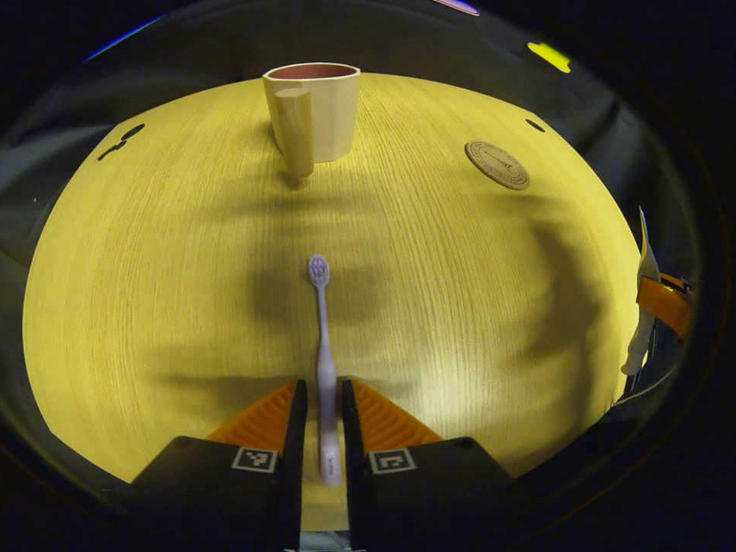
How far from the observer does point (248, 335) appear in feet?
0.444

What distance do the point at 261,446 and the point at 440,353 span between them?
123 mm

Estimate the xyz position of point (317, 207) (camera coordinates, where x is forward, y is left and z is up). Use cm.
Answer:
(17.7, 3.7, 6.0)

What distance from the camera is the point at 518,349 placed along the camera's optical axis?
0.160 m

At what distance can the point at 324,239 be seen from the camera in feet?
0.550

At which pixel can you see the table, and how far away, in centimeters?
(159, 253), 14.2 centimeters

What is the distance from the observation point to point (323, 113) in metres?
0.139

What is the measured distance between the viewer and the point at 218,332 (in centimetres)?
13.2

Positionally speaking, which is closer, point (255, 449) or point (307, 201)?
point (255, 449)

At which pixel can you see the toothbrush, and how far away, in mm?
(323,360), 135 mm

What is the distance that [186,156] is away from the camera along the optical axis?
7.24 inches

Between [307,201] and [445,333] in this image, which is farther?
[307,201]

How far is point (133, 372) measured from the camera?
104 mm

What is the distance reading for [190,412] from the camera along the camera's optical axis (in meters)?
0.106

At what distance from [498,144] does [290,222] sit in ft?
1.025

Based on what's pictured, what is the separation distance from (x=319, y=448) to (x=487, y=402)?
0.122 meters

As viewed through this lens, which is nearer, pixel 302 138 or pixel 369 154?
pixel 302 138

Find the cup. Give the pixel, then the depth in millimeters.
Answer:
(318, 111), 135 millimeters

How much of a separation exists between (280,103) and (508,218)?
21.8 centimetres

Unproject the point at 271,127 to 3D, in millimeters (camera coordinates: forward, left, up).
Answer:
(213, 99, 192)
